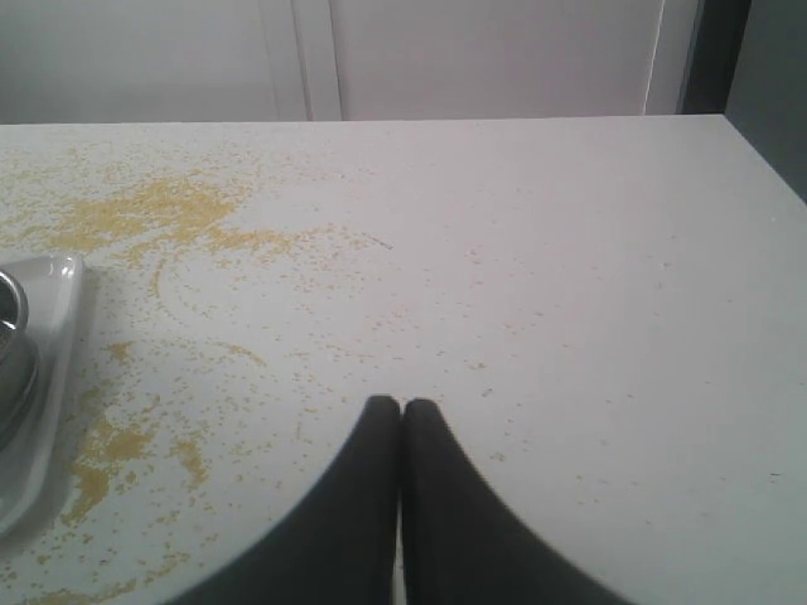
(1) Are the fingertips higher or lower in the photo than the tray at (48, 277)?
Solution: Lower
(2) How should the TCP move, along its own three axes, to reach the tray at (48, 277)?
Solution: Left 26.3 centimetres; down 9.6 centimetres; forward 34.7 centimetres
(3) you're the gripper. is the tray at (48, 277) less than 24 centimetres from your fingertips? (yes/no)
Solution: No
